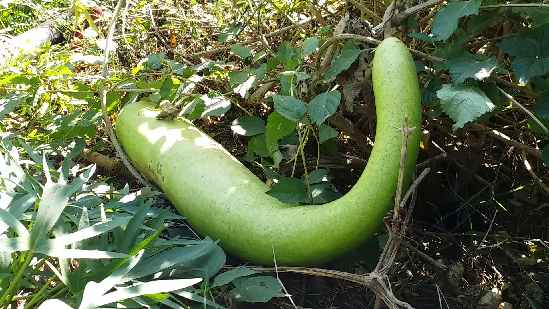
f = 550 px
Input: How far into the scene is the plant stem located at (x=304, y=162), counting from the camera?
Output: Depth: 79.5 centimetres.
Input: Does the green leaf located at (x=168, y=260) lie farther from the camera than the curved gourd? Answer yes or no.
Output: No
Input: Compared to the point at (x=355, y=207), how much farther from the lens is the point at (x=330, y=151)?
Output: The point at (x=330, y=151) is 21.8 centimetres farther back.
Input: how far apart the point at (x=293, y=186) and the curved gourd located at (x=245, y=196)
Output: I get 8.0 centimetres.
